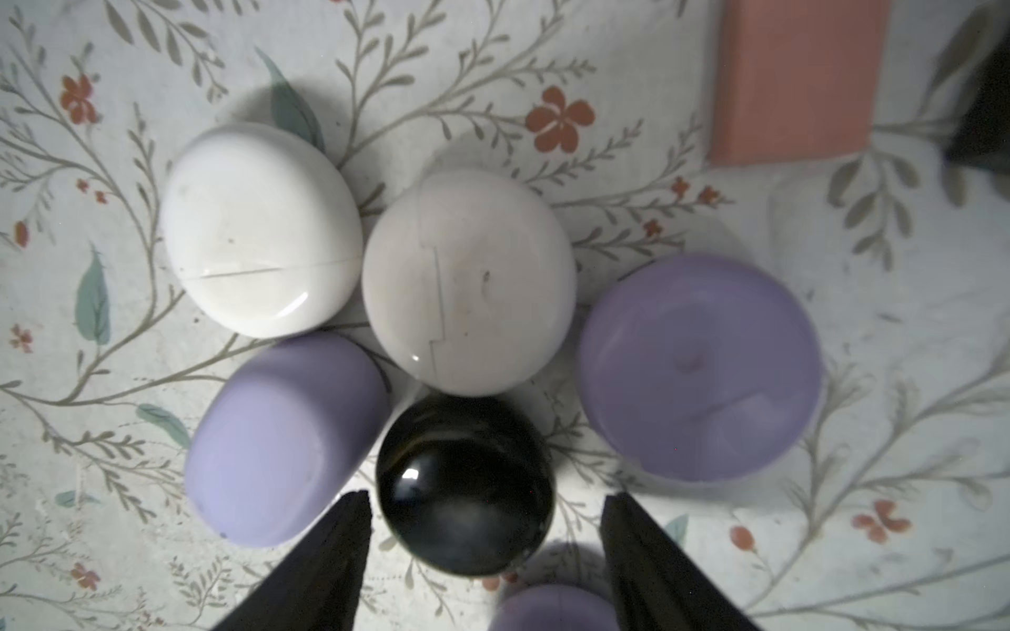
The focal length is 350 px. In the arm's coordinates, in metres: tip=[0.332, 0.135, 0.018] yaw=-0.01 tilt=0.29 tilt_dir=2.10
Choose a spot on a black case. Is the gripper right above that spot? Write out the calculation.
Black case: at (464, 487)
Where the gripper would land: (492, 510)
Gap right in the image ≈ -0.006 m
Gap up in the image ≈ 0.011 m
Image right, in the arm's axes = (cos(yaw), sin(yaw)) = (cos(-0.01), sin(-0.01)) = (1.000, -0.010)
Image up, in the arm's axes = (-sin(yaw), cos(yaw)) = (0.010, 1.000)
Move = gap right × image right + gap up × image up = -0.006 × (1.000, -0.010) + 0.011 × (0.010, 1.000) = (-0.006, 0.011) m
Target = tip + move = (0.332, 0.135) + (-0.006, 0.011) = (0.326, 0.146) m
Distance to move = √((-0.006)² + 0.011²) = 0.013 m
Lined up (within 0.02 m)? 0.013 < 0.02, so yes
